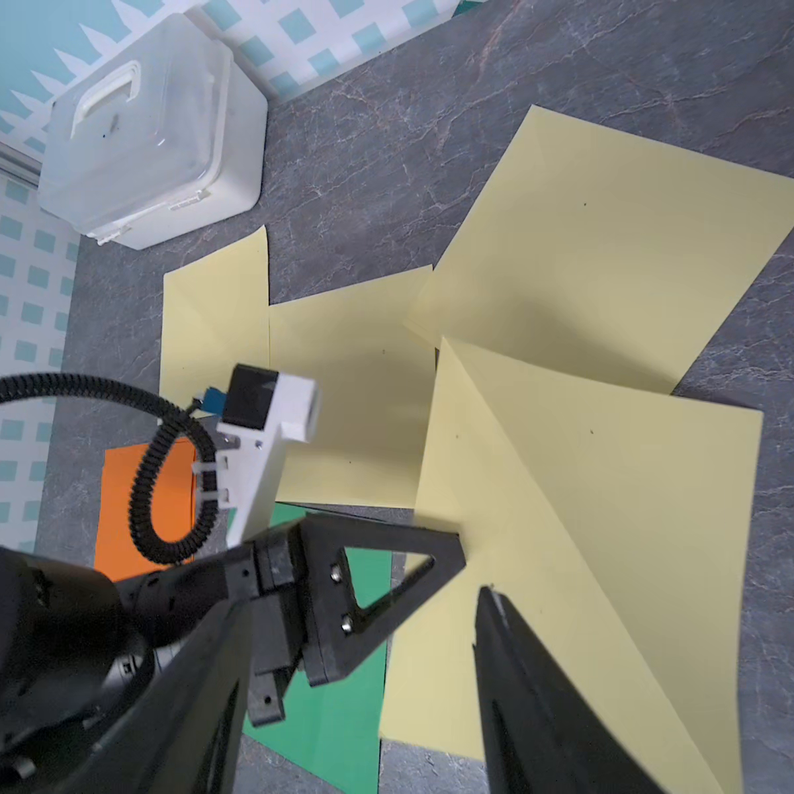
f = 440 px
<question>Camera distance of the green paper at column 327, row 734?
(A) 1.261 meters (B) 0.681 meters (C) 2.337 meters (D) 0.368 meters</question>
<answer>(D) 0.368 meters</answer>
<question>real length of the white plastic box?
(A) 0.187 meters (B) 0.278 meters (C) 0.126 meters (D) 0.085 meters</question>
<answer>(B) 0.278 meters</answer>
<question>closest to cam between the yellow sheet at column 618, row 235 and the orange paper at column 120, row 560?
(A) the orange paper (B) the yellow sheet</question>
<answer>(B) the yellow sheet</answer>
